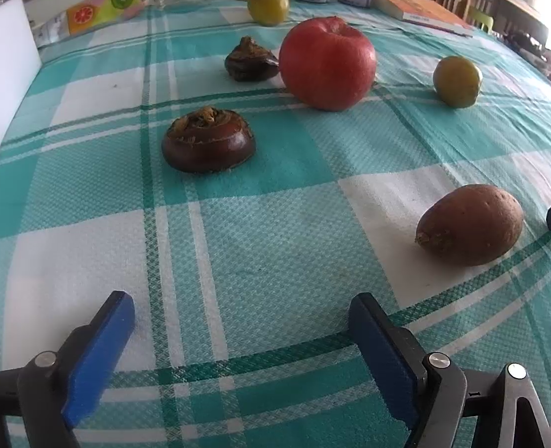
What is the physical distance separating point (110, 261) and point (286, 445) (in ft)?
0.346

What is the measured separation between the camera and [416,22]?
1.340ft

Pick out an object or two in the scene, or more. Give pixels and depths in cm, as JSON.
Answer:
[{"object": "checked worktop", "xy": [253, 243], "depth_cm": 13.5}, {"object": "sweet potato", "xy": [470, 224], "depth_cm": 11.5}]

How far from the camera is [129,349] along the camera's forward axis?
101 mm

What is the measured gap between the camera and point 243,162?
0.163 m

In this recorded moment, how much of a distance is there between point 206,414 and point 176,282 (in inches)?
2.17

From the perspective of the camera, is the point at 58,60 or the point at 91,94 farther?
the point at 58,60

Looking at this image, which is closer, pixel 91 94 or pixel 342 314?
pixel 342 314

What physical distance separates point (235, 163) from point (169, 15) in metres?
0.337

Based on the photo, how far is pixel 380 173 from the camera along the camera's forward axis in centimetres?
16.9

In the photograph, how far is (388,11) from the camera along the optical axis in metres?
0.423

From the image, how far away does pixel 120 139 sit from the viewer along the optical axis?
17.0cm

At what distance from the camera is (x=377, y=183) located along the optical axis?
0.536 ft

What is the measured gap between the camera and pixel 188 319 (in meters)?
0.112

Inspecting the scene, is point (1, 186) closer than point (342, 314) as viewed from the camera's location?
No

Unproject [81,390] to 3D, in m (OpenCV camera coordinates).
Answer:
(-0.049, 0.044, 0.059)

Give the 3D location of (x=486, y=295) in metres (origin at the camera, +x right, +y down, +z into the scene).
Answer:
(0.109, 0.037, 0.127)

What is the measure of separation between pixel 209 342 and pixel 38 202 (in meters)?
0.126
